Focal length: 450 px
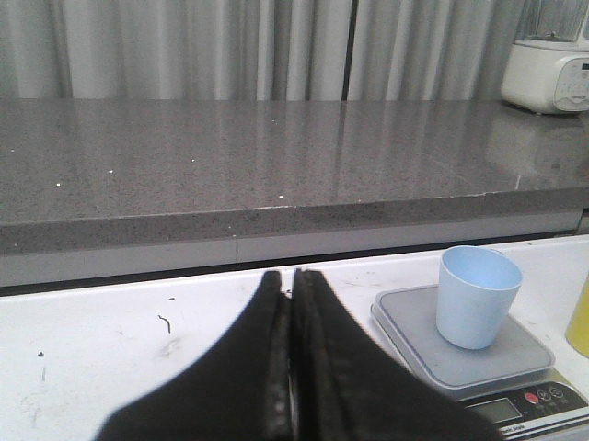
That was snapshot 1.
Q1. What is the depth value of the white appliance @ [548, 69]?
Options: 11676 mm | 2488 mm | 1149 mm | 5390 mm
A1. 1149 mm

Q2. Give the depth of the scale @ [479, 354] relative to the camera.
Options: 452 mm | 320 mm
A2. 452 mm

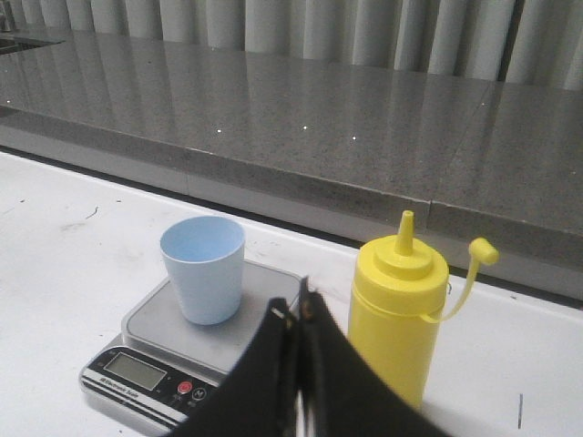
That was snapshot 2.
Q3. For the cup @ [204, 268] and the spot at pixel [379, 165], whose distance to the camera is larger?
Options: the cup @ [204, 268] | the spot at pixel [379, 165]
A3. the spot at pixel [379, 165]

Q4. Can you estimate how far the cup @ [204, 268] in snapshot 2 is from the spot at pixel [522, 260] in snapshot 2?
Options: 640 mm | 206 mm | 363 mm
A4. 363 mm

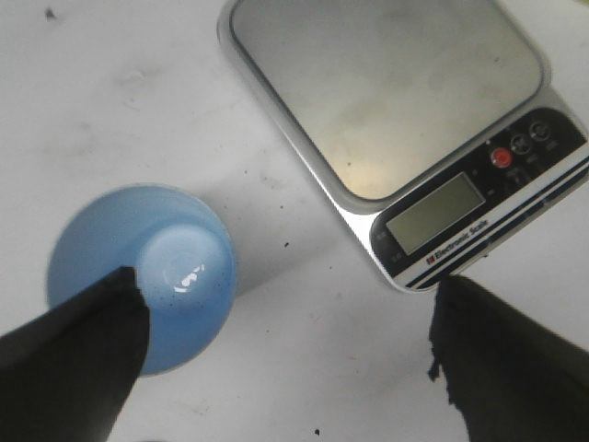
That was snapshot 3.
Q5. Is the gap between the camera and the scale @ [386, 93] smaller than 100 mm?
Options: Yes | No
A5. No

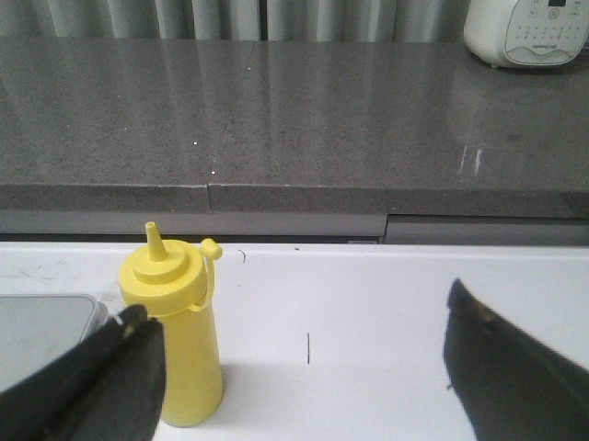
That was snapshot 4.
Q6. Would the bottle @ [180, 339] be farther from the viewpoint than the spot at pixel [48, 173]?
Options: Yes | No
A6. No

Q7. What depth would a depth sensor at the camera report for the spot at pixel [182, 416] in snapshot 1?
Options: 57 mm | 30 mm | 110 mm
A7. 57 mm

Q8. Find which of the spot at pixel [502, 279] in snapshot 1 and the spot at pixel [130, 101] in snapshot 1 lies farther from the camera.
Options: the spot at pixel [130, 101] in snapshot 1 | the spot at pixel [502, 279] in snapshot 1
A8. the spot at pixel [130, 101] in snapshot 1

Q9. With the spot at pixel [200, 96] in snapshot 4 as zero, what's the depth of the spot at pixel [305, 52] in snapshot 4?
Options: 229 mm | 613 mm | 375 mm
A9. 229 mm

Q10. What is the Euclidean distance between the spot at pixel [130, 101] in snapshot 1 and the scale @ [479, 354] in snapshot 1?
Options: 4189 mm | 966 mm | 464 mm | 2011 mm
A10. 966 mm

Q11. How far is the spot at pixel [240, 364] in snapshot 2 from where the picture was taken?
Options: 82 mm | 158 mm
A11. 82 mm

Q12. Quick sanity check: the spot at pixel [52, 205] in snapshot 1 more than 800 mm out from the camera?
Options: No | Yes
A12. No

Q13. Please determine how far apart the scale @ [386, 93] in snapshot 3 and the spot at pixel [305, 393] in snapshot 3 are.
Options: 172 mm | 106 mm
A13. 172 mm

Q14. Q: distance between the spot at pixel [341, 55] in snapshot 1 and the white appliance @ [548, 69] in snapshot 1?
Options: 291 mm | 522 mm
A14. 522 mm

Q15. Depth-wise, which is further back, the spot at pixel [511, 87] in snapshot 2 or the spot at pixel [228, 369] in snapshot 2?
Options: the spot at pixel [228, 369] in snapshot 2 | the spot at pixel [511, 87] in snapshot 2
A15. the spot at pixel [511, 87] in snapshot 2

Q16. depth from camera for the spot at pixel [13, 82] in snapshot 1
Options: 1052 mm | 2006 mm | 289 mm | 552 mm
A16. 1052 mm

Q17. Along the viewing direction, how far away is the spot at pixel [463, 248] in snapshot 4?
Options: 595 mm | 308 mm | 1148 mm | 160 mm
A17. 595 mm

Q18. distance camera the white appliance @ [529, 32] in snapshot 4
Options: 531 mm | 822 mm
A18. 822 mm

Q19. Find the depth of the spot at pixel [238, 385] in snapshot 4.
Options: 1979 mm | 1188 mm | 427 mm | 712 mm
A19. 427 mm

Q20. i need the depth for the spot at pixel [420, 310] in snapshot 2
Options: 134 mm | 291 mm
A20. 291 mm

